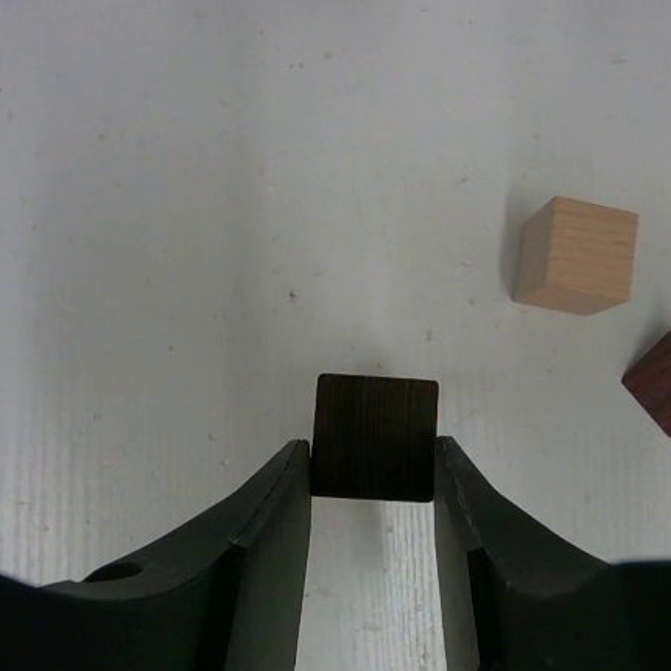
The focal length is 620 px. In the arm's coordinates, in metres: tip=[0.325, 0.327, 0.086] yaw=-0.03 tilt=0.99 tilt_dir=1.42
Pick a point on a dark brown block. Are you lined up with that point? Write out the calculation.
Dark brown block: at (377, 424)
Going straight down, the gripper lands at: (373, 454)
Offset right in the image ~ 0.001 m
Offset up in the image ~ 0.007 m
Image right, in the arm's axes = (cos(yaw), sin(yaw)) = (cos(-0.03), sin(-0.03)) = (1.000, -0.030)
Image up, in the arm's axes = (-sin(yaw), cos(yaw)) = (0.030, 1.000)
Move = offset right * image right + offset up * image up = 0.001 * (1.000, -0.030) + 0.007 * (0.030, 1.000) = (0.001, 0.007) m
Goal = tip + move = (0.325, 0.327) + (0.001, 0.007) = (0.326, 0.334) m
Length of the move = sqrt(0.001**2 + 0.007**2) = 0.007 m
Lined up (within 0.02 m)? 0.007 < 0.02, so yes
